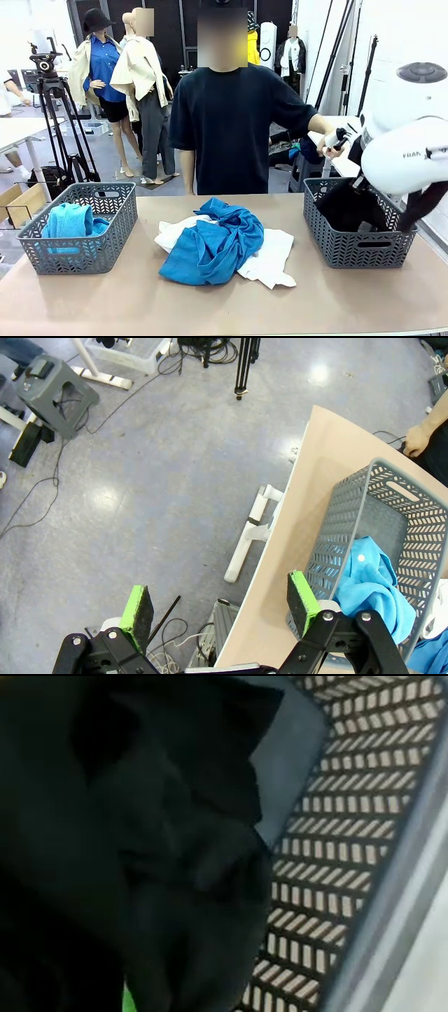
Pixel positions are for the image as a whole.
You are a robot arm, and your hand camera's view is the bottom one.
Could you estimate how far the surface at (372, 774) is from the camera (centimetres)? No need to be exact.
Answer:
35 cm
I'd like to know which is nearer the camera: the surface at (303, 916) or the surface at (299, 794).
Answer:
The surface at (303, 916)
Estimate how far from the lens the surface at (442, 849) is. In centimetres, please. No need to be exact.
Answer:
173 cm
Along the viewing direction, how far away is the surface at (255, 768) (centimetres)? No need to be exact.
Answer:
39 cm
